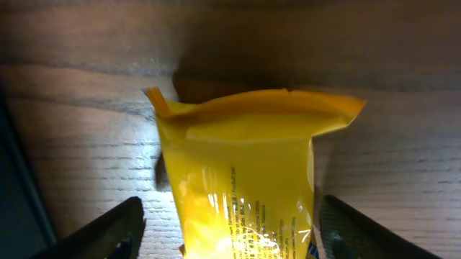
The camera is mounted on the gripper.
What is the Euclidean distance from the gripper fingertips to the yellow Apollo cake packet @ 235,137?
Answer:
About 4.2 cm.
